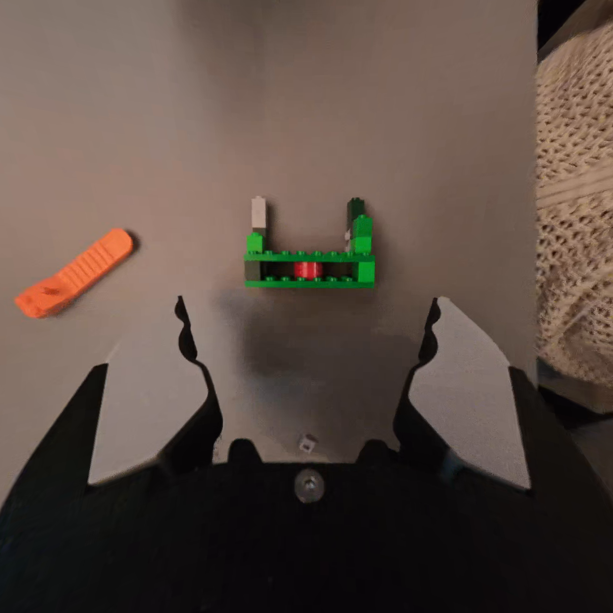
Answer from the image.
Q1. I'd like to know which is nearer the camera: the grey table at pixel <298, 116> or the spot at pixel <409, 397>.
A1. The spot at pixel <409, 397>.

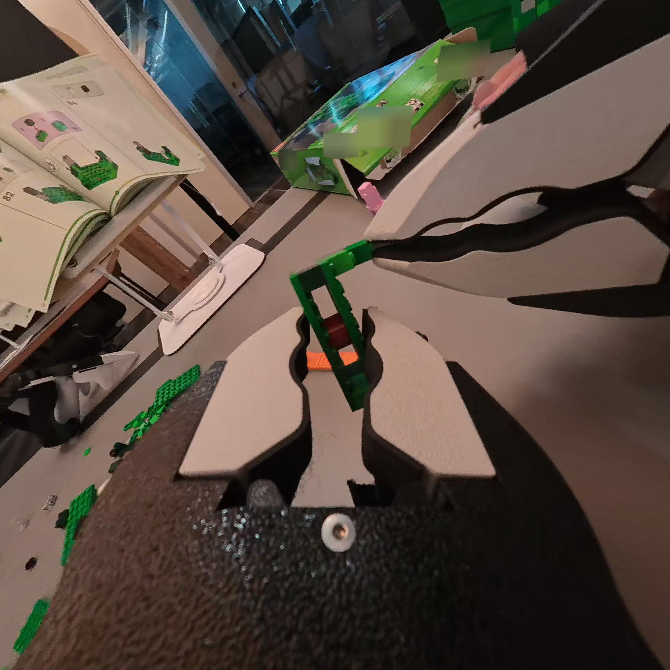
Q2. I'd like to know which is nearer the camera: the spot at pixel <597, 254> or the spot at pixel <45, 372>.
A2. The spot at pixel <597, 254>.

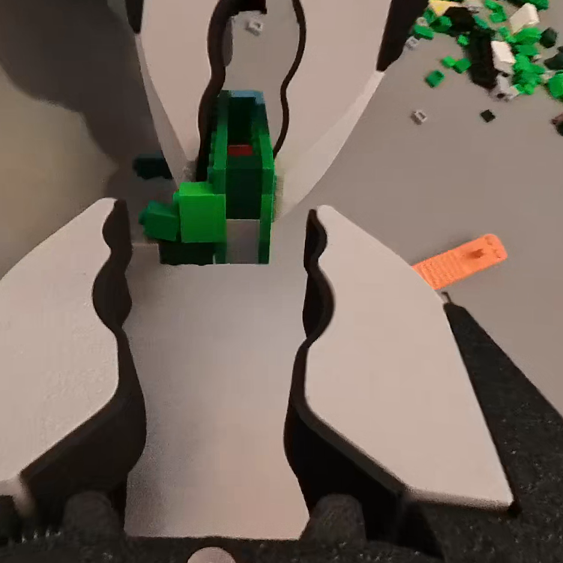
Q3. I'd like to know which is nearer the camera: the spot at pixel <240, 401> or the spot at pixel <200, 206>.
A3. The spot at pixel <200, 206>.

